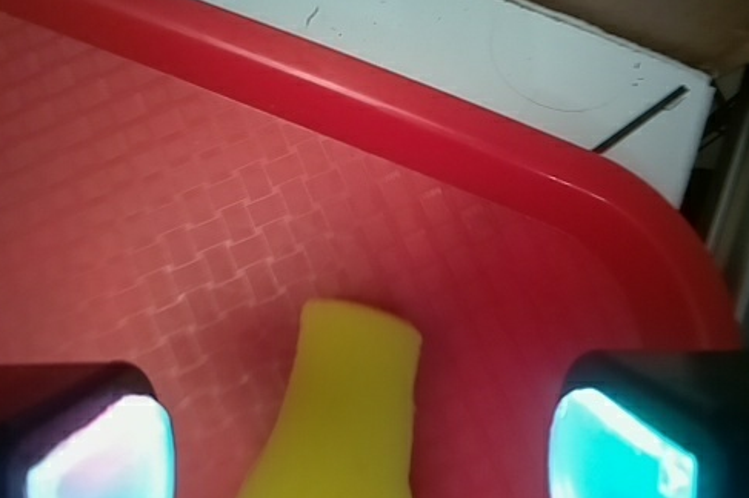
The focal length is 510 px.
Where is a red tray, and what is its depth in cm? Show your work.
Location: (85, 205)
Edges: (178, 480), (338, 54)
Size in pixels = √((338 - 178)² + (480 - 54)²) = 455 px
True size ≈ 11.7 cm
Distance = focal length × true size / size in pixels = 510 × 11.7 / 455 = 13.1 cm
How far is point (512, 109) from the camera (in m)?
0.15
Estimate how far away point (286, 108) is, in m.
0.14
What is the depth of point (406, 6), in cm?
15.1
